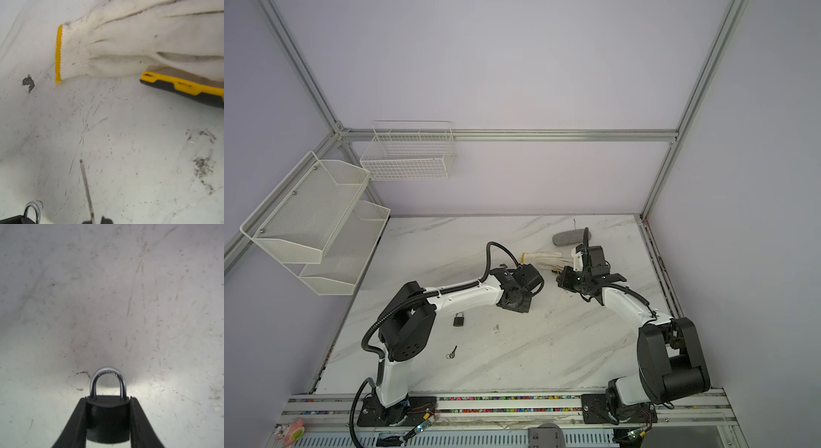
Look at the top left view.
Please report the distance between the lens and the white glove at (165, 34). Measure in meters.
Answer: 0.166 meters.
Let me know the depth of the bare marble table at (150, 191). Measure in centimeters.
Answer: 17.9 centimeters.
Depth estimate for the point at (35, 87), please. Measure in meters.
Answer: 0.279 meters.
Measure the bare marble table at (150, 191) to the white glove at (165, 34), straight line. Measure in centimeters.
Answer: 13.0 centimeters.
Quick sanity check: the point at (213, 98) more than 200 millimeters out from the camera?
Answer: No.
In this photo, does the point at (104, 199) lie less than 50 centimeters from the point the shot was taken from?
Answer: Yes.
